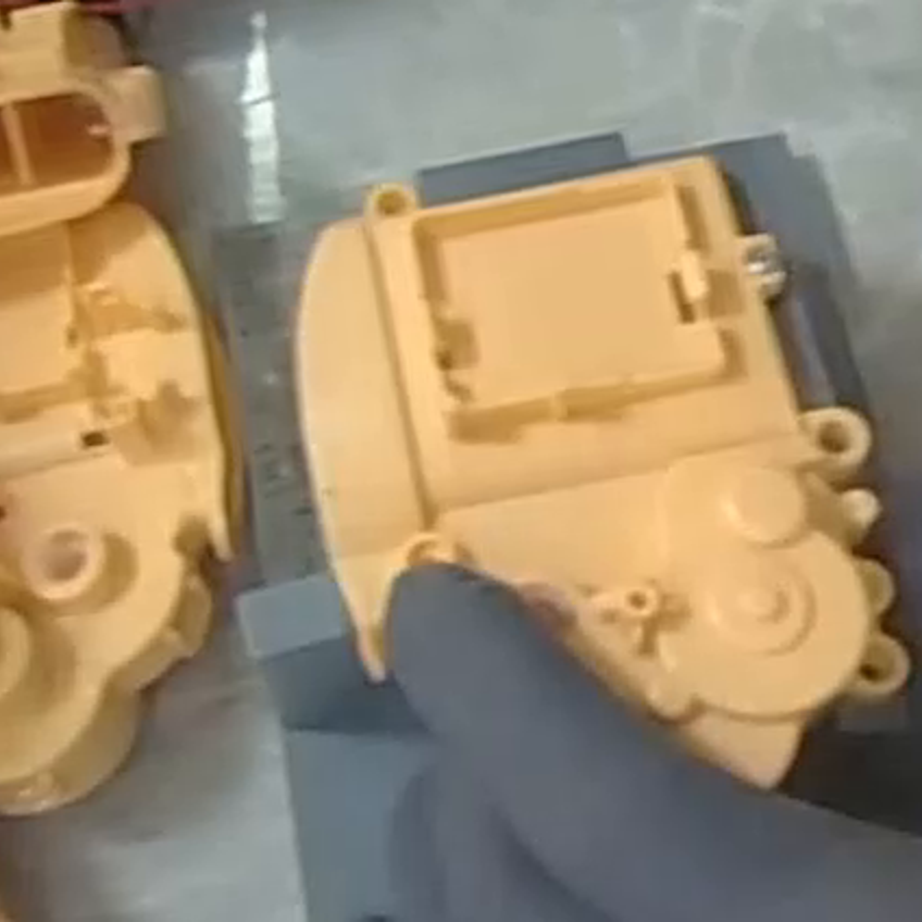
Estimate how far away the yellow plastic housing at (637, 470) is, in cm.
22.2
